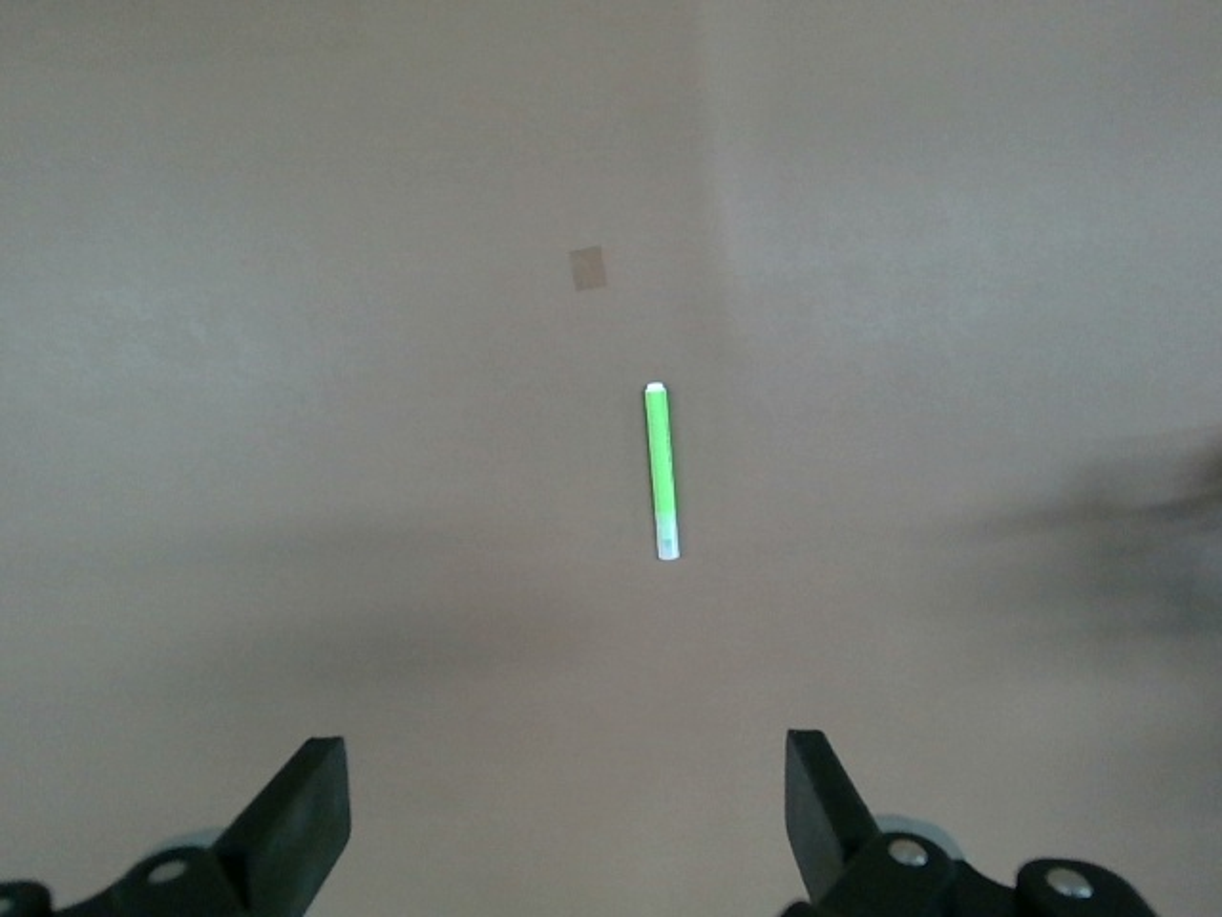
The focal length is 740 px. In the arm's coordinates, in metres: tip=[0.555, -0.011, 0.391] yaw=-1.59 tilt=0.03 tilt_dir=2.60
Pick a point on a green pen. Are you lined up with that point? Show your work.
Green pen: at (655, 392)
Going straight down, the gripper lands at: (613, 486)
Error right in the picture ≈ 0.033 m
Error up in the picture ≈ 0.071 m
Picture right, in the arm's axes = (cos(yaw), sin(yaw)) = (cos(-1.59), sin(-1.59)) = (-0.019, -1.000)
Picture up, in the arm's axes = (-sin(yaw), cos(yaw)) = (1.000, -0.019)
Move = error right * picture right + error up * picture up = 0.033 * (-0.019, -1.000) + 0.071 * (1.000, -0.019) = (0.070, -0.034) m
Goal = tip + move = (0.555, -0.011) + (0.070, -0.034) = (0.625, -0.045) m
Length of the move = sqrt(0.070^2 + (-0.034)^2) = 0.078 m
Lined up (within 0.02 m)? 0.078 >= 0.02, so no
